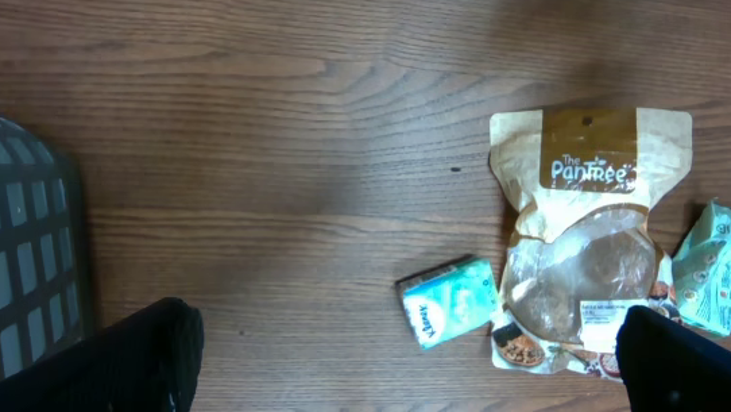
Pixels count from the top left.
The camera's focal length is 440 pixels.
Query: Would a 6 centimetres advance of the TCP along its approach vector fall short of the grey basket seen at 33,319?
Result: yes
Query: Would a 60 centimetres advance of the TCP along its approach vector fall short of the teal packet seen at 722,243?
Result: no
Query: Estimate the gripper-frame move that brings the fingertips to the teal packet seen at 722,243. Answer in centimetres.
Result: right by 28.7 centimetres, down by 16.1 centimetres, forward by 25.5 centimetres
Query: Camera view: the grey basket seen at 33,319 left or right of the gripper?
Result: left
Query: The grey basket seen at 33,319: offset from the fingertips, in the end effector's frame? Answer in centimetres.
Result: left by 20.0 centimetres, down by 10.2 centimetres, forward by 10.2 centimetres
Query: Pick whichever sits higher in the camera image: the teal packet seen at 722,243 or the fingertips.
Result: the teal packet seen at 722,243
